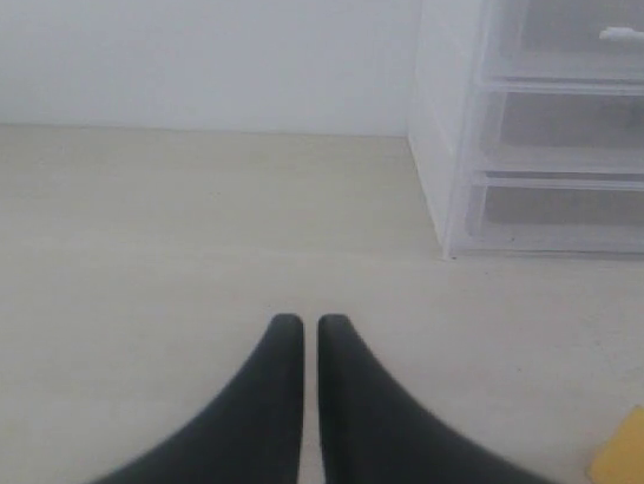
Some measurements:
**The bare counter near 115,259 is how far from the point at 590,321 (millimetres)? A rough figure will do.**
distance from the point at 590,321 to the bare counter near 115,259 is roughly 355 mm

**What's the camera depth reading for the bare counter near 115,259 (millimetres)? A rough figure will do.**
Seen from the camera, the bare counter near 115,259 lies at a depth of 458 mm.

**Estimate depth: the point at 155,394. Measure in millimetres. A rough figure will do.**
In this image, the depth of the point at 155,394 is roughly 347 mm.

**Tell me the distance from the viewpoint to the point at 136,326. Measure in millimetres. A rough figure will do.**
The point at 136,326 lies at roughly 395 mm from the camera.

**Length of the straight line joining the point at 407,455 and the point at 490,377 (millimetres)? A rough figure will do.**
The point at 407,455 and the point at 490,377 are 320 mm apart.

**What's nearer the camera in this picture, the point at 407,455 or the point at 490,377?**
In this photo, of the point at 407,455 and the point at 490,377, the one closer to the camera is the point at 407,455.

